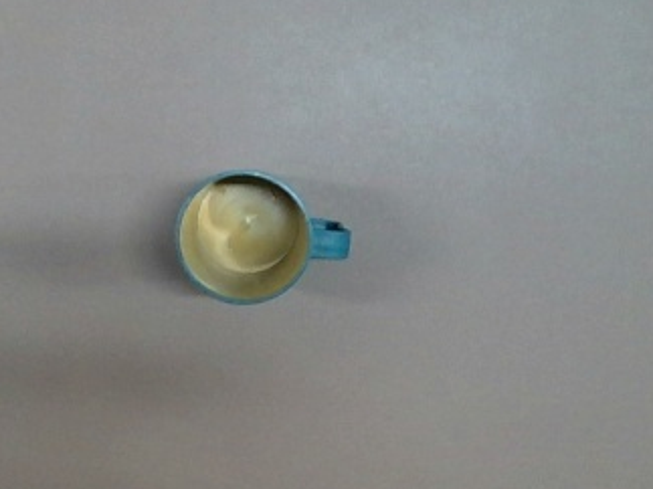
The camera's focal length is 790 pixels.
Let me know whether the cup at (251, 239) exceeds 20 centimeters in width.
no
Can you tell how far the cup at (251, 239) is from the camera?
about 56.3 centimeters
